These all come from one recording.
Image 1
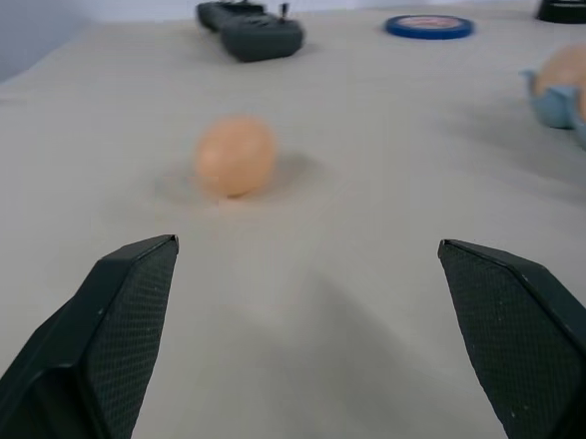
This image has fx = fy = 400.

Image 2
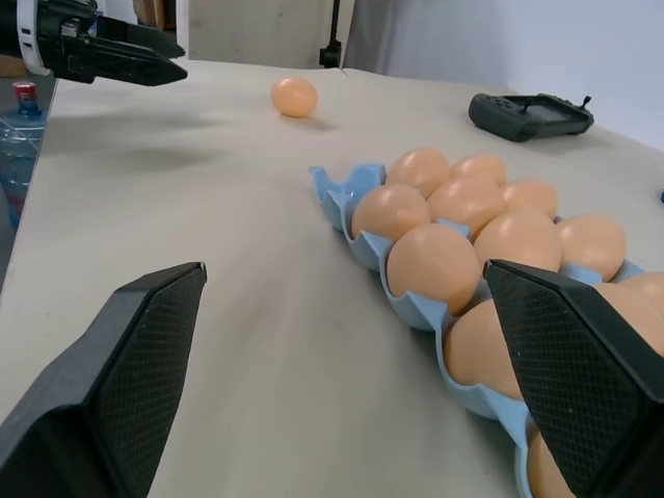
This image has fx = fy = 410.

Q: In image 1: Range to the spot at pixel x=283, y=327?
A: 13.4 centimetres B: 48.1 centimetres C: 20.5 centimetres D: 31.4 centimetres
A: A: 13.4 centimetres
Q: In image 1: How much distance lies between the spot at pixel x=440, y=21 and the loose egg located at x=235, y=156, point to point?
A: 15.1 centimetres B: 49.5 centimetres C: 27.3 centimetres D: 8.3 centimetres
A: B: 49.5 centimetres
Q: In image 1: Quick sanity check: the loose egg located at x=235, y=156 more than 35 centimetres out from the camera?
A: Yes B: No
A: B: No
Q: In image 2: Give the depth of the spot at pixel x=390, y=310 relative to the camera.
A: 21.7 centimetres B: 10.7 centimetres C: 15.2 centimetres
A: A: 21.7 centimetres
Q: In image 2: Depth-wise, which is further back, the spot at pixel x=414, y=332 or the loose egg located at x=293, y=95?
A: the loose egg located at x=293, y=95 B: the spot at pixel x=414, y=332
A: A: the loose egg located at x=293, y=95
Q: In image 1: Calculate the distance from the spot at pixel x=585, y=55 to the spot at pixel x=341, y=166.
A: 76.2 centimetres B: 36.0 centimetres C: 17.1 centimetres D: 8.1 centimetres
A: C: 17.1 centimetres
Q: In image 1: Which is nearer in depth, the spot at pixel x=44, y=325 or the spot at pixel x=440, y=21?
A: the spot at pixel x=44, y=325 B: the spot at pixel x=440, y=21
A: A: the spot at pixel x=44, y=325
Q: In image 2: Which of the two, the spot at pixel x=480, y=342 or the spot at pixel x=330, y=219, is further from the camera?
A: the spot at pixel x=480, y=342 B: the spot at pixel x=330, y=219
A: B: the spot at pixel x=330, y=219
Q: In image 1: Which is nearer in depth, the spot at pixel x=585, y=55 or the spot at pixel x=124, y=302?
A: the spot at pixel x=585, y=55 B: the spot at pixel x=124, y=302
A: B: the spot at pixel x=124, y=302
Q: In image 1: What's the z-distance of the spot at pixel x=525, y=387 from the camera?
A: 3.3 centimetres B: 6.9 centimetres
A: B: 6.9 centimetres
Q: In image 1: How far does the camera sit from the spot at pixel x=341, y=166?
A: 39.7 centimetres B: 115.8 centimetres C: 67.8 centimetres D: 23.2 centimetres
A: D: 23.2 centimetres
